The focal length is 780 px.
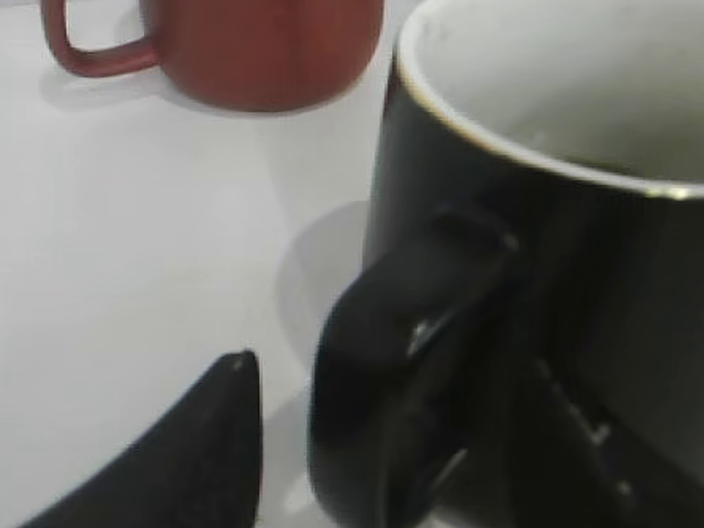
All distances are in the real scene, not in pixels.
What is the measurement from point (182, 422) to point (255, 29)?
0.606 feet

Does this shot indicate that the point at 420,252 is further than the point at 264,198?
No

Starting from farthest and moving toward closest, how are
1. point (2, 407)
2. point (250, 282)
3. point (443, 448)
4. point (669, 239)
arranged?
point (250, 282)
point (2, 407)
point (443, 448)
point (669, 239)

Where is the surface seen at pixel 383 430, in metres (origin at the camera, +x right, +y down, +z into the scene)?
(0.005, 0.023, 0.112)

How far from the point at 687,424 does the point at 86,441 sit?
0.120 metres

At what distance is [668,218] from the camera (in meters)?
0.106

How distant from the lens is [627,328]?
117 millimetres

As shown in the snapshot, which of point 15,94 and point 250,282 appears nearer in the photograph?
point 250,282

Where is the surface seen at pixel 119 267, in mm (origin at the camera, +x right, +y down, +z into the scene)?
(-63, 1, 214)

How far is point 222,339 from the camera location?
0.195m

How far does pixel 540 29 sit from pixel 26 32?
0.789 feet

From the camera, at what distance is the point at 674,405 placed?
0.127 m

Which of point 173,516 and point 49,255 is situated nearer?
point 173,516

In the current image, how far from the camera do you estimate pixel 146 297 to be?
0.205 m

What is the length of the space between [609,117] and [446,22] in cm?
5.1

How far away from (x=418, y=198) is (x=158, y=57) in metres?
0.174

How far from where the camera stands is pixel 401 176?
0.447 ft

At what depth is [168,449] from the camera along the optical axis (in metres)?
0.088

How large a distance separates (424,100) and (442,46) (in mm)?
27

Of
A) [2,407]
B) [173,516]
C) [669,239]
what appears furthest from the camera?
[2,407]

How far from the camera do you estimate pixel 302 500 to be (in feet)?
0.535

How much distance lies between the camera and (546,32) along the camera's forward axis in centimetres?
16.4

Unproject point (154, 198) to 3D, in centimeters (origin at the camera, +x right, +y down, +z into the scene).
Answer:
(-6.0, -2.0, 23.7)
